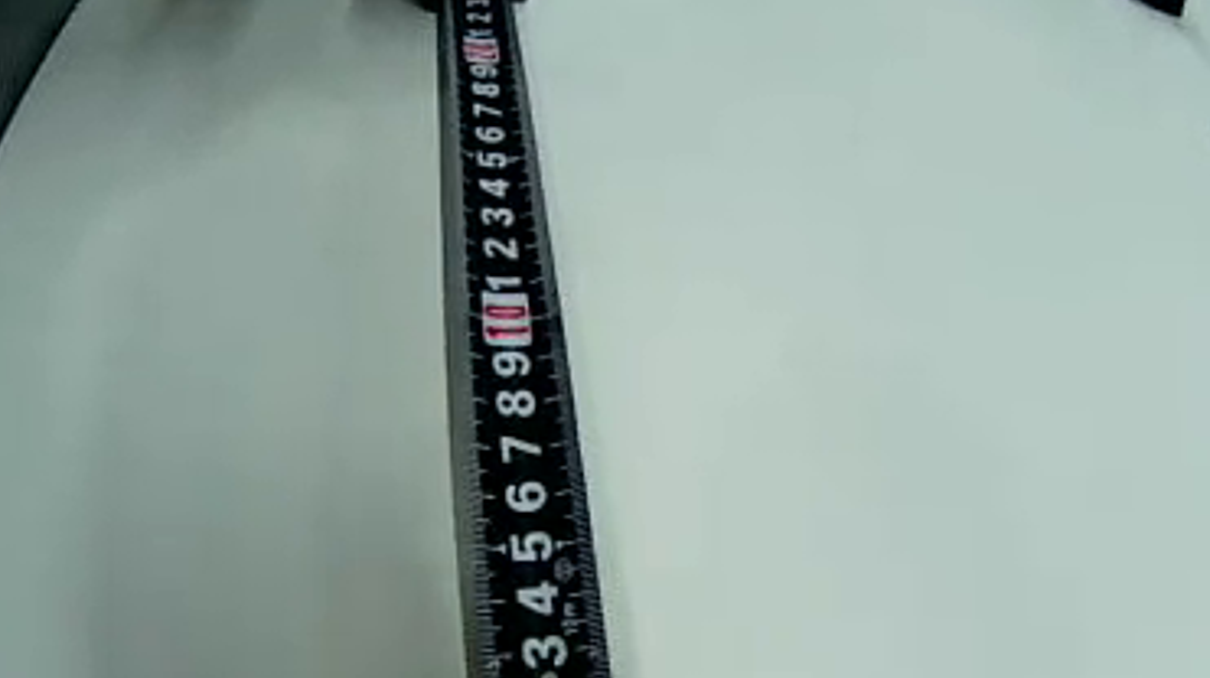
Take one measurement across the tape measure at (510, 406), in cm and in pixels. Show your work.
Actual size ~ 2.4 cm
Endpoints: (454, 414), (571, 398)
Size in the image = sqrt((571 - 454)**2 + (414 - 398)**2) = 118 px
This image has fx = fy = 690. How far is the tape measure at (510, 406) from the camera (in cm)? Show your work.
Depth = focal length * actual size / size in the image = 690 * 2.4 / 118 = 14.0 cm
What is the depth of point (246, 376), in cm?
15.5
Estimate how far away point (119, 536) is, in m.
0.142
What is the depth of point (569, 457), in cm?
13.5
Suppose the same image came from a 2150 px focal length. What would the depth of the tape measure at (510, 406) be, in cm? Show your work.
Depth = focal length * actual size / size in the image = 2150 * 2.4 / 118 = 43.7 cm
